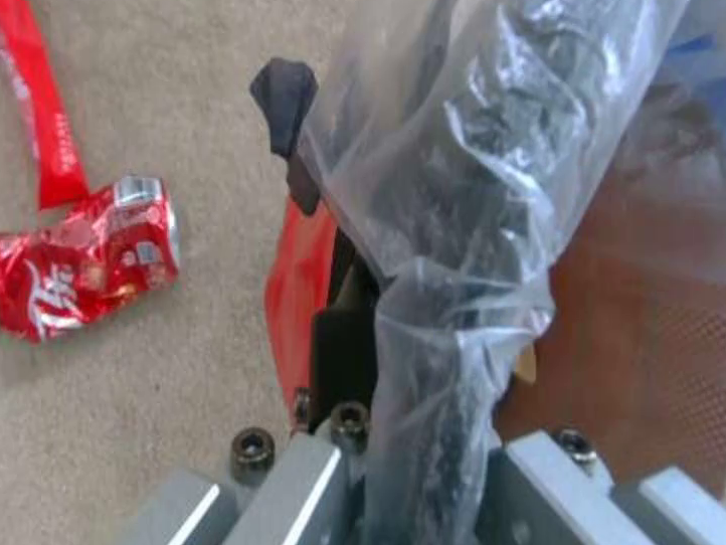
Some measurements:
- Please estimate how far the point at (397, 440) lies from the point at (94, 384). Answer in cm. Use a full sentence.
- The point at (94, 384) lies at a distance from the point at (397, 440) of about 35.5 centimeters.
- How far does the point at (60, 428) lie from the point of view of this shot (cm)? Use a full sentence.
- The point at (60, 428) sits 35.2 centimeters from the camera.
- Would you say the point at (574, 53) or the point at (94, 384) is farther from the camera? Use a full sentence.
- Checking the point at (574, 53) against the point at (94, 384), the farther from the camera turns out to be the point at (94, 384).
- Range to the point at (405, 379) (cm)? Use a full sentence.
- The distance between the lens and the point at (405, 379) is 8.4 centimeters.
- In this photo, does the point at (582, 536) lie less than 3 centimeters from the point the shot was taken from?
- no
